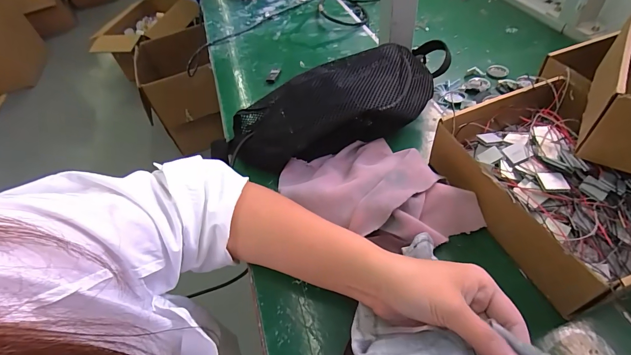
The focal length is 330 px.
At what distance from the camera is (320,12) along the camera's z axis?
687mm

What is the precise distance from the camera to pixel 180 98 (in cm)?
139.1

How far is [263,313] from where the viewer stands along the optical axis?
0.307 m

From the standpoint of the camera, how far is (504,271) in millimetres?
314

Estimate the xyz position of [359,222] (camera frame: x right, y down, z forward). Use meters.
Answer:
(0.043, 0.044, 0.321)

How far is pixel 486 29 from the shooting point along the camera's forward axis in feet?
2.044

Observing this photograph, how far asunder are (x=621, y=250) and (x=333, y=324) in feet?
0.832

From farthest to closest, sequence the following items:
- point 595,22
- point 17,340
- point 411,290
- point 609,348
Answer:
1. point 595,22
2. point 609,348
3. point 411,290
4. point 17,340

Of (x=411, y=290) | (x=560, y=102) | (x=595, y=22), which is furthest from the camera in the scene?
(x=595, y=22)

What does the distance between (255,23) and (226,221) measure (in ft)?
1.873

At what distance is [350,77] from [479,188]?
0.638 feet

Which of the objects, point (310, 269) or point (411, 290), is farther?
point (310, 269)

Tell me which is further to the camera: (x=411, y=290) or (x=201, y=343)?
(x=201, y=343)

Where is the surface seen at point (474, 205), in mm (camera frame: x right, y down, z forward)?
(157, 27, 322)

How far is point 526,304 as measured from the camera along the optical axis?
30.2 centimetres

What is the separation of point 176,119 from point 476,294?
57.73 inches

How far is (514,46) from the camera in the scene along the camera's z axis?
58.6cm

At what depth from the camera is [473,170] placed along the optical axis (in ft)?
1.047

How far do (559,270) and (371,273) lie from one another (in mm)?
153

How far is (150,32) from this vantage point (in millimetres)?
2179

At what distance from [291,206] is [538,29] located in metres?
0.602

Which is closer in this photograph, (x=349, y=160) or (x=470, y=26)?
(x=349, y=160)

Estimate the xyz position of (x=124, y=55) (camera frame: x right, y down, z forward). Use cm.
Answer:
(-114.7, -73.4, 196.9)
